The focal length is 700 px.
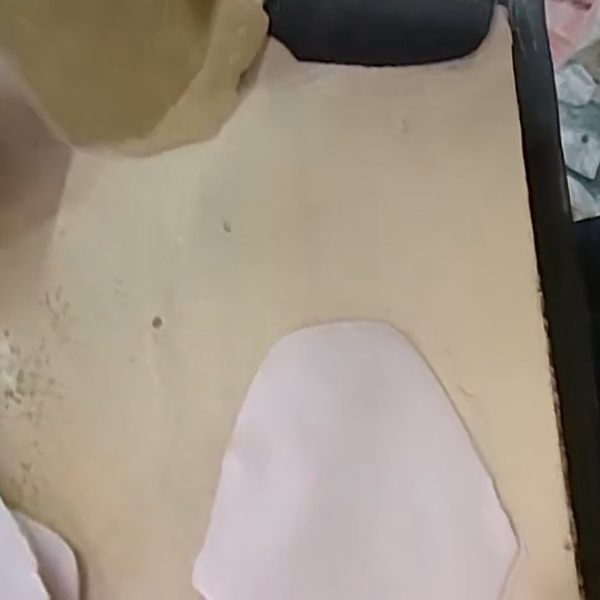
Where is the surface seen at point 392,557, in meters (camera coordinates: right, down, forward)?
(0.027, 0.074, 0.206)

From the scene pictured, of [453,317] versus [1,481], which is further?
[453,317]

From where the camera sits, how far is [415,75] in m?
0.30

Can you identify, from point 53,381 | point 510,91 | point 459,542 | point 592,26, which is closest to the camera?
point 459,542

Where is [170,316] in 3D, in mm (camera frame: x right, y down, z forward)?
(-44, 5, 242)

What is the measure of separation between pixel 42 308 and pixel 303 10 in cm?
17.3

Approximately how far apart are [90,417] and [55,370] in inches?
0.82

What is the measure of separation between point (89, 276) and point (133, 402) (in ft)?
0.17

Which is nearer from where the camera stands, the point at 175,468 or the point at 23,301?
the point at 175,468

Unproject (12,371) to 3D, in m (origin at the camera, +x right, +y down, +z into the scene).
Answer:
(-0.094, 0.023, 0.234)

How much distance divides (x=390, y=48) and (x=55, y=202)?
158 mm

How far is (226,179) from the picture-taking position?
10.60 inches

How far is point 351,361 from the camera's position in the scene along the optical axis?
0.23 meters

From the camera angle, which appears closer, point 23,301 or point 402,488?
point 402,488

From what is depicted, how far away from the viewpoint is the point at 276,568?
200 mm

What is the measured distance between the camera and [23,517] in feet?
0.68

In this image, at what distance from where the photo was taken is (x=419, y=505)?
211 millimetres

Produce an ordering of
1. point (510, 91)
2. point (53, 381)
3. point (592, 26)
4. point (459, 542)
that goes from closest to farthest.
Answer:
point (459, 542) < point (53, 381) < point (510, 91) < point (592, 26)

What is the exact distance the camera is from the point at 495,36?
12.05 inches

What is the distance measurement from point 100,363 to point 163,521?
0.06 metres

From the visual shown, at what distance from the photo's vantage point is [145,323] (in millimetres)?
241

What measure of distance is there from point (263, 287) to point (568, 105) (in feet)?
4.19

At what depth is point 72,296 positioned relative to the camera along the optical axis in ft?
0.81
